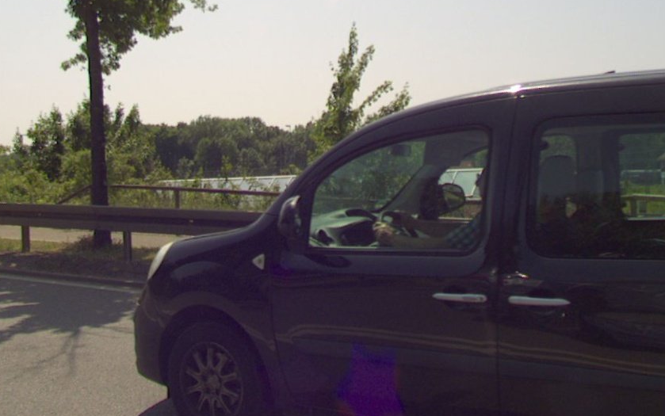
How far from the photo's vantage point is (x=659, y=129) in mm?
3100

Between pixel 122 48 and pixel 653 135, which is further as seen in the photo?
pixel 122 48

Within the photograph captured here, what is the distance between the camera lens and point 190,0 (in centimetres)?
1213

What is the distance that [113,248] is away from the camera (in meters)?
11.1

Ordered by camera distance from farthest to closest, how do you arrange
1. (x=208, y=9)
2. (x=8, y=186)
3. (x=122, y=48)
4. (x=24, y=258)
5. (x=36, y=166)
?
(x=36, y=166)
(x=8, y=186)
(x=122, y=48)
(x=208, y=9)
(x=24, y=258)

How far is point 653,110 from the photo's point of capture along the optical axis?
120 inches

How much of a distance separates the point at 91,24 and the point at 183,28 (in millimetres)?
2223

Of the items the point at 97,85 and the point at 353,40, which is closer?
the point at 97,85

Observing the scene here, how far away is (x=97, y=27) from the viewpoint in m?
11.0

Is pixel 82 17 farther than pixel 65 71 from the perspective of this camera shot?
No

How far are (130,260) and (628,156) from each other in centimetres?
787

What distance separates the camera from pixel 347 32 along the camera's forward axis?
13.6 metres

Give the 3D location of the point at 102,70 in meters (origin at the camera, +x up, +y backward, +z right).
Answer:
(1.97, -11.25, -3.38)

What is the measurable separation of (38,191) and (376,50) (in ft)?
30.8

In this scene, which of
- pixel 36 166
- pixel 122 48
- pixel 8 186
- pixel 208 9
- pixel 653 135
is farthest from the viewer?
pixel 36 166

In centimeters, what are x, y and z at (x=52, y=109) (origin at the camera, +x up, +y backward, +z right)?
(279, -2240, -822)

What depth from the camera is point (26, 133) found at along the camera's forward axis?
21.8m

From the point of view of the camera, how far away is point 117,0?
1135 cm

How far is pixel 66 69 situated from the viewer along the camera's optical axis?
1290cm

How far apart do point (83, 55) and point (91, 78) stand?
2.11m

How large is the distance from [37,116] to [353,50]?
485 inches

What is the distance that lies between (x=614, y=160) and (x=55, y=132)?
20736 mm

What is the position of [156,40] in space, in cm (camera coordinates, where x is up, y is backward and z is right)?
(290, -1365, -314)
